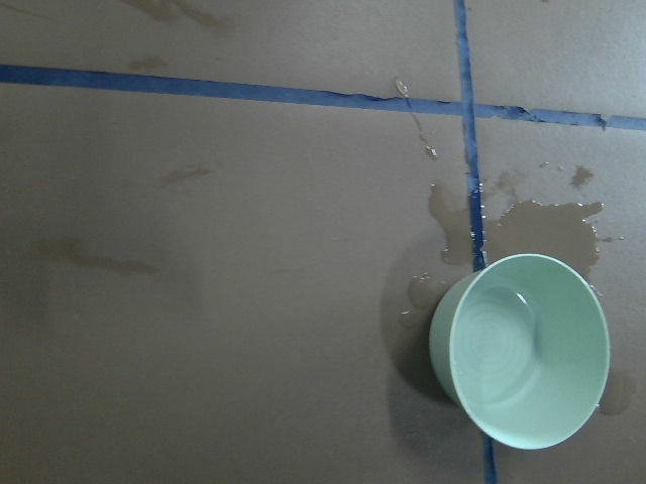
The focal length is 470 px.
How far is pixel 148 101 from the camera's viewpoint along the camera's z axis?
0.28 meters

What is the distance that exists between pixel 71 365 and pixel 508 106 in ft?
1.11

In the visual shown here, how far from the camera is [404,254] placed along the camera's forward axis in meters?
0.32

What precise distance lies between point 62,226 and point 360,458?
225 millimetres

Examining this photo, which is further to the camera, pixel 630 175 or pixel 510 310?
pixel 630 175

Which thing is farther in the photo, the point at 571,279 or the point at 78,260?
the point at 571,279

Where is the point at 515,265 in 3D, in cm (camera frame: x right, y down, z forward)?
(12.4, 1.4, 30.3)

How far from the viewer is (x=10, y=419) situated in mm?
244

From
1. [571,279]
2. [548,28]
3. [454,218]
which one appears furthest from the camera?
[548,28]

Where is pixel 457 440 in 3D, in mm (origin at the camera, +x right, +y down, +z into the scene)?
(91, 132, 318)

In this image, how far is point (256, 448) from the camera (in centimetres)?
27.9

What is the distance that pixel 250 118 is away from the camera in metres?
0.29

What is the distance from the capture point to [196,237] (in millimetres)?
278

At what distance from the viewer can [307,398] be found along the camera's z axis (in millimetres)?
290

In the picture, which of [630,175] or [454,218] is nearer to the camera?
[454,218]

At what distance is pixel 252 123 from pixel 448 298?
0.17 m

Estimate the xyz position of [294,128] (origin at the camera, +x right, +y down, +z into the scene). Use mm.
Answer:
(-19, -75, 301)

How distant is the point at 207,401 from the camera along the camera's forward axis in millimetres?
273

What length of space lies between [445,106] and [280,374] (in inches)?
8.54

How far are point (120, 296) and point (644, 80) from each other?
0.44 metres

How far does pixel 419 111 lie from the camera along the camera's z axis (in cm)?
32.9

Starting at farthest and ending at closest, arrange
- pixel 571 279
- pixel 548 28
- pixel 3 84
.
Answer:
pixel 548 28
pixel 571 279
pixel 3 84

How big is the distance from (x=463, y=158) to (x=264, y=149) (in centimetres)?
14.4
